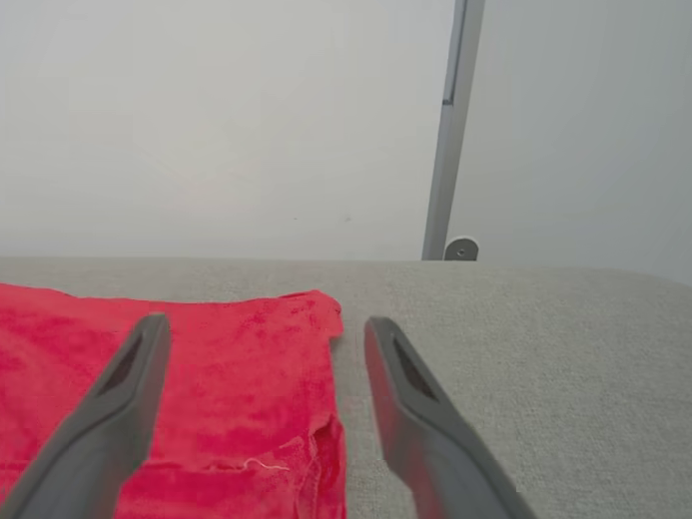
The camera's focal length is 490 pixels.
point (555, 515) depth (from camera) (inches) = 8.9
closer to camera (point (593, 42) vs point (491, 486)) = point (491, 486)
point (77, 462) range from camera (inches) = 2.5
